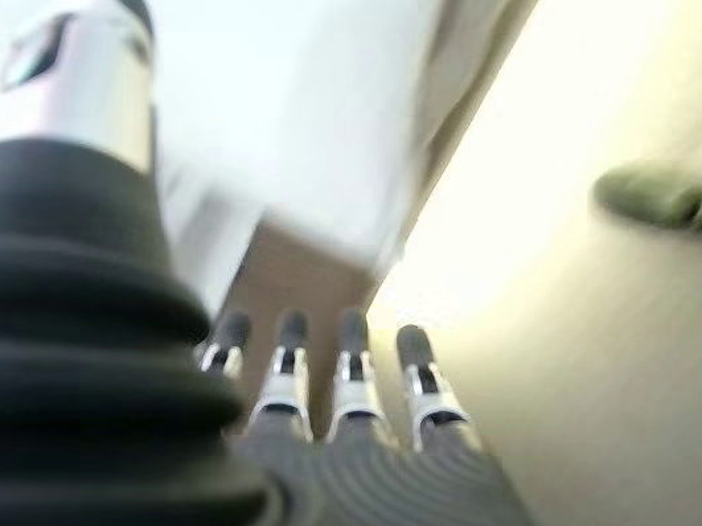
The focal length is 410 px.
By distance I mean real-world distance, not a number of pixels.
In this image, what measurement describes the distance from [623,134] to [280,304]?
0.47 metres

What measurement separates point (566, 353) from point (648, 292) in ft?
0.39

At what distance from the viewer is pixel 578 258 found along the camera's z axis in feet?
1.92

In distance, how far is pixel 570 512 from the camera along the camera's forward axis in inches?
24.08

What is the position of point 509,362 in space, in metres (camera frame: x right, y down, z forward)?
(0.218, 0.137, 0.625)

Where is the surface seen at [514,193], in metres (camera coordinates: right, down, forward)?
(0.223, -0.098, 0.602)

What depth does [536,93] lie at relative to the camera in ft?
1.87

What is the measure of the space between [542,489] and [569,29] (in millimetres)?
601

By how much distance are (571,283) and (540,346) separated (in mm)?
95

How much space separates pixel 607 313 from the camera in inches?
22.82

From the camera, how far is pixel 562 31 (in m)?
0.55

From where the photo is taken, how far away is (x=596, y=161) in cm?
57.0

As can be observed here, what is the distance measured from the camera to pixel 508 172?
0.60 meters

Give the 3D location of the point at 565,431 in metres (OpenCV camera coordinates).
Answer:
(0.276, 0.218, 0.606)

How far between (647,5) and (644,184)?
212 mm

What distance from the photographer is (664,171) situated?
1.800ft

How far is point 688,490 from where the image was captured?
0.56 m

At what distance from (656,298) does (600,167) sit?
0.563 ft
